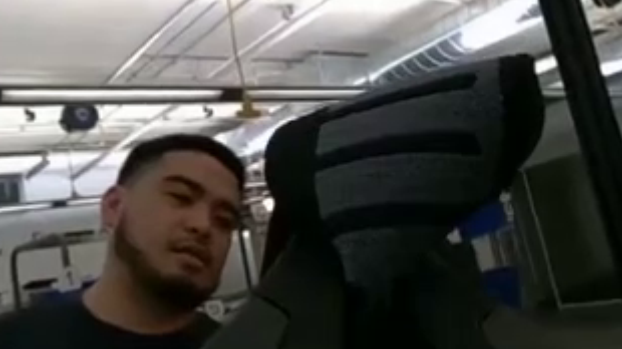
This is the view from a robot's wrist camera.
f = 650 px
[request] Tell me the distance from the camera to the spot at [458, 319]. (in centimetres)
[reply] 7.1
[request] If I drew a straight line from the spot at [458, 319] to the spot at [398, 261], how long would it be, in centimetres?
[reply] 1.5
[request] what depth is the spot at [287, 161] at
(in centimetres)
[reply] 10.0
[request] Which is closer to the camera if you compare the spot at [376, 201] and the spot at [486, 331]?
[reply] spot at [486, 331]
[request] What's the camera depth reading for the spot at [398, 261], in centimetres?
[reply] 8.4
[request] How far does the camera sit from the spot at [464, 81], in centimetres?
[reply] 9.0
